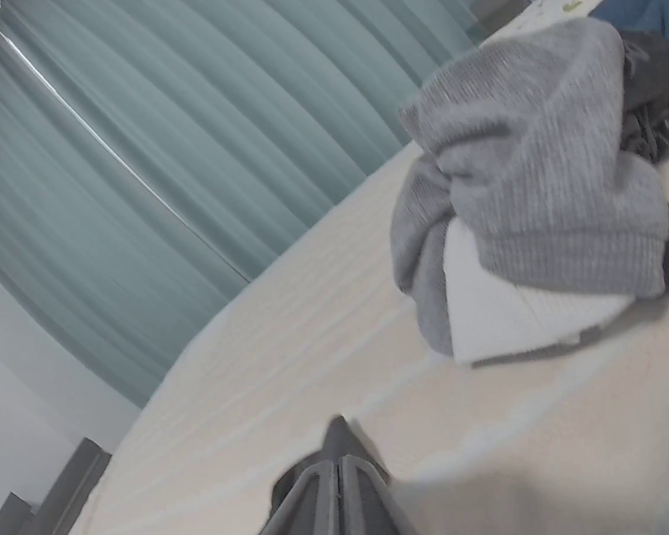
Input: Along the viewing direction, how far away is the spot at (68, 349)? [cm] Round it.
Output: 177
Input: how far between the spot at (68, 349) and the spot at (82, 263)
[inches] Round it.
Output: 32
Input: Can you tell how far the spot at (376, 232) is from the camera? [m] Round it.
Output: 0.50
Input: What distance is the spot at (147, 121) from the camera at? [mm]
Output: 1239
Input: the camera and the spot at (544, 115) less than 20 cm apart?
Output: Yes
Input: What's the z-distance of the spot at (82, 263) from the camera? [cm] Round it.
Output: 153
